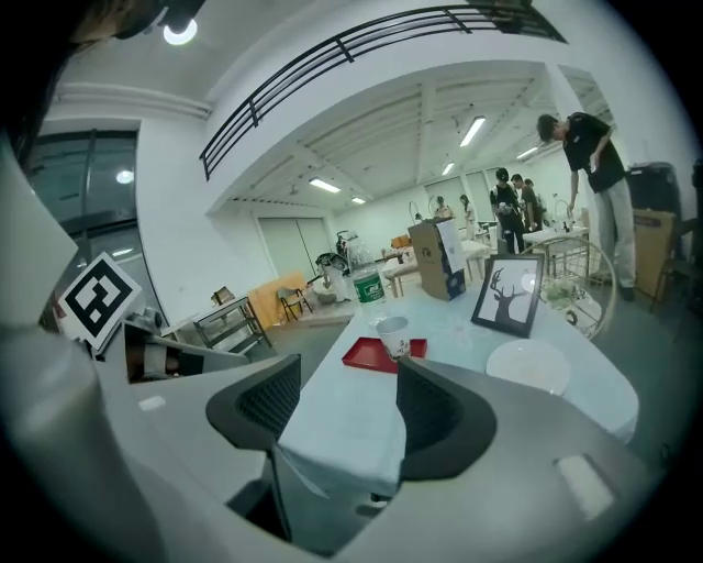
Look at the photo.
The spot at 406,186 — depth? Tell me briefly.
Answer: Roughly 15.6 ft from the viewpoint.
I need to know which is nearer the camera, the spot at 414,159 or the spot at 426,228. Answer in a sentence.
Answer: The spot at 426,228 sits closer.
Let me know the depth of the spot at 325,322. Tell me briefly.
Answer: Maybe 8.4 ft.
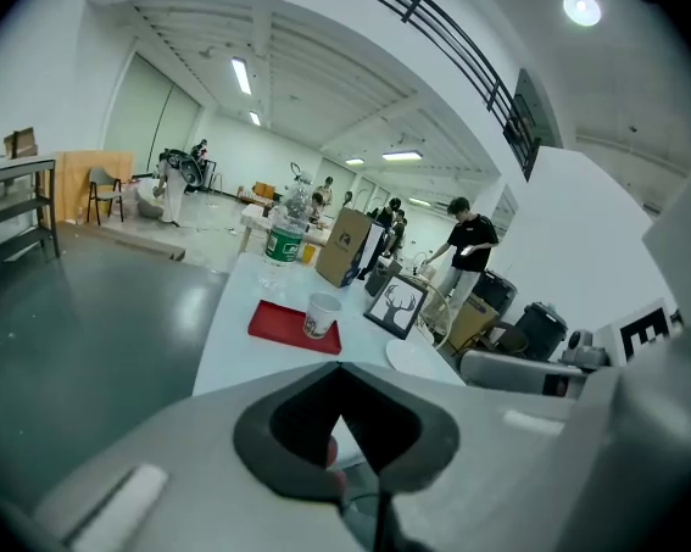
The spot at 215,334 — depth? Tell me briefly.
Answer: Roughly 0.9 ft from the viewpoint.
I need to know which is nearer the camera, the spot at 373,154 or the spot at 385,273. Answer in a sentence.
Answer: The spot at 385,273 sits closer.
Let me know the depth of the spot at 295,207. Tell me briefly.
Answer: Maybe 1.4 ft.
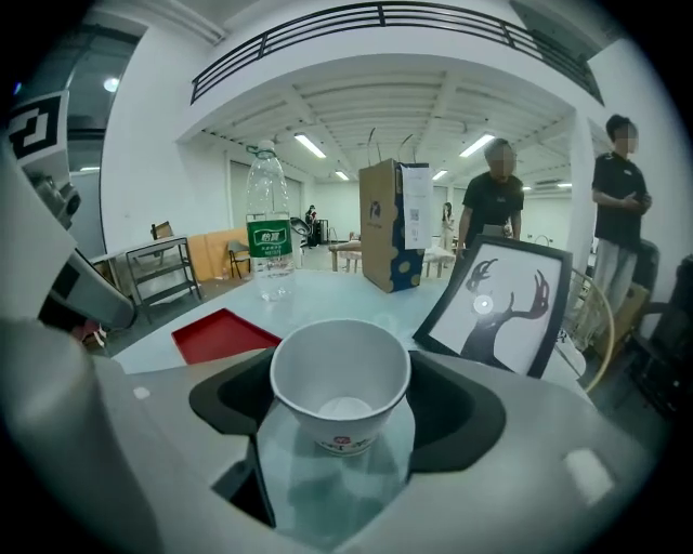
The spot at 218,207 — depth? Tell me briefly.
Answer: Roughly 8.5 ft from the viewpoint.
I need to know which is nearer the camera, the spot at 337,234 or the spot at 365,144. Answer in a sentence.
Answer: The spot at 365,144 sits closer.
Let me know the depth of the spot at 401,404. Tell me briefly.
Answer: Maybe 0.4 ft.
